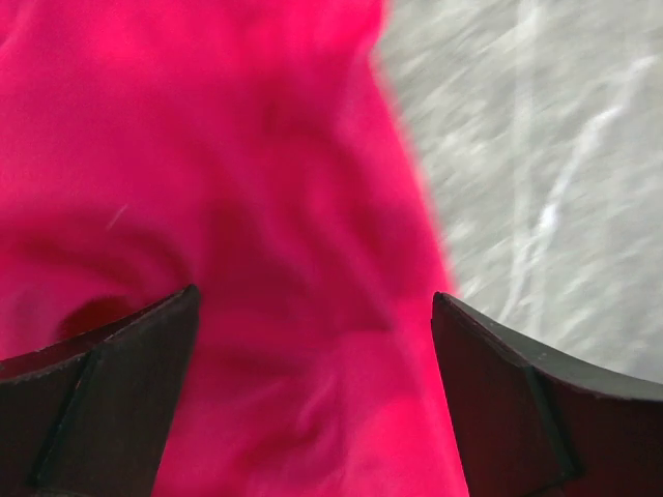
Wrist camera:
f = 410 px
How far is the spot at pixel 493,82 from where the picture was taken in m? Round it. About 0.22 m.
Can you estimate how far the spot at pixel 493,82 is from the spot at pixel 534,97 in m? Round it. About 0.04 m.
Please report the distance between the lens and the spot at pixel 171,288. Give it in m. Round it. About 0.15 m.
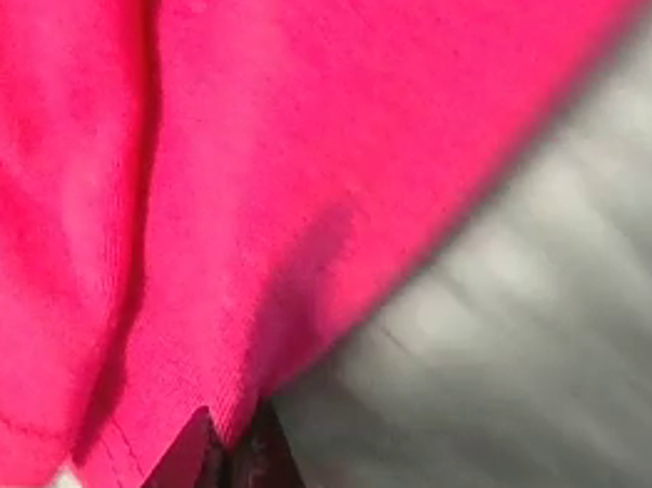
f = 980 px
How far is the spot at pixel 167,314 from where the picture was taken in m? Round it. About 0.14 m.
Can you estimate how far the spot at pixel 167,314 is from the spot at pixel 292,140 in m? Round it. About 0.04 m.
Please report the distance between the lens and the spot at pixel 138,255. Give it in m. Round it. About 0.14 m.
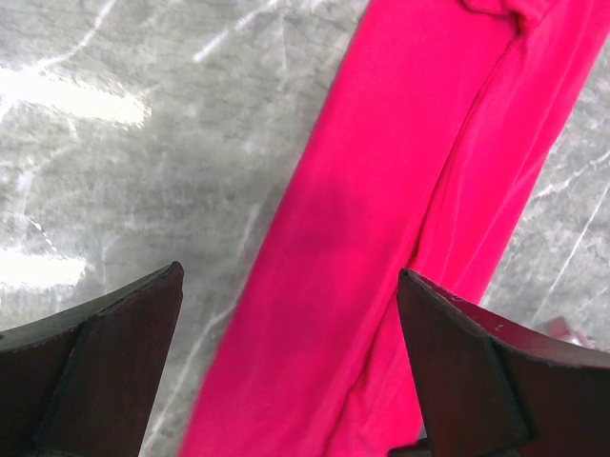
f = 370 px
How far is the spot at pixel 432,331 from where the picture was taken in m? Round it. About 0.11 m.
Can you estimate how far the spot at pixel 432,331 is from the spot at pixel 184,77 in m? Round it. About 0.17 m.
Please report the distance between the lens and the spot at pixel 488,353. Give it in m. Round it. About 0.08 m.
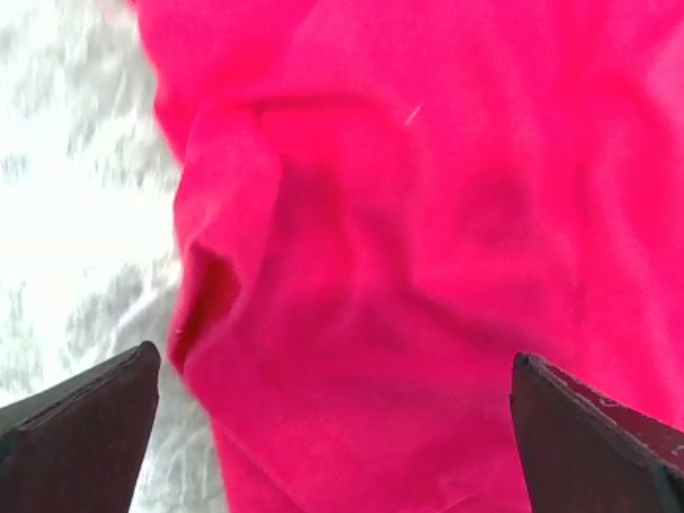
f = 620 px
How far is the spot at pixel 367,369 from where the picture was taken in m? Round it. About 0.20 m.
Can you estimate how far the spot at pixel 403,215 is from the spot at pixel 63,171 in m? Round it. About 0.10 m.
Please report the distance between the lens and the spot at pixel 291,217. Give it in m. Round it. About 0.19 m.
